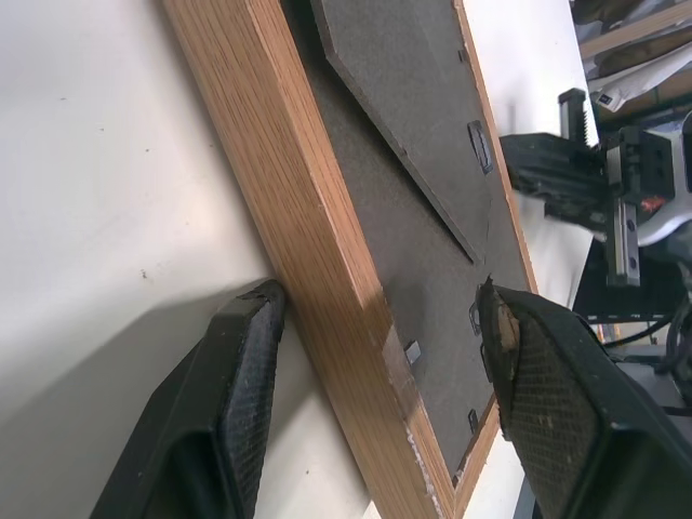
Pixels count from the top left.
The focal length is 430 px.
[INFO] depth reading for the rail seen at [291, 194]: 9 cm
[INFO] the spot at pixel [16, 396] compared to the spot at pixel [346, 456], nearer: the spot at pixel [16, 396]
[INFO] the spot at pixel [404, 376] depth value: 10 cm
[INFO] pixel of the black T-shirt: no black T-shirt in this image
